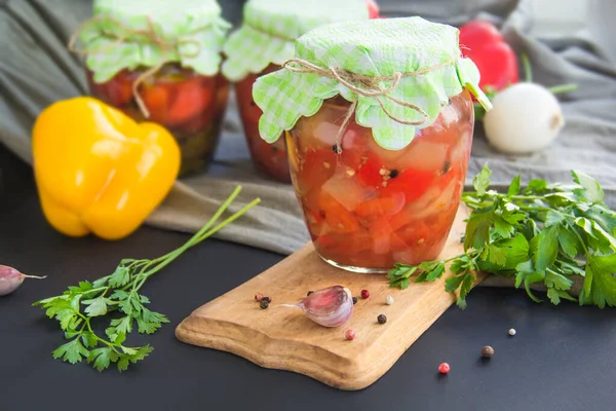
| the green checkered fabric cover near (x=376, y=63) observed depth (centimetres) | 59 |
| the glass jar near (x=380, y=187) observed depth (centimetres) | 61 |
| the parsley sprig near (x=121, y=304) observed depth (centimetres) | 63 |
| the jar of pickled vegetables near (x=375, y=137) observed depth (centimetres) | 59 |
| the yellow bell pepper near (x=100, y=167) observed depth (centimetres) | 72 |
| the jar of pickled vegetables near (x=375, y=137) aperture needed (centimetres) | 10 |
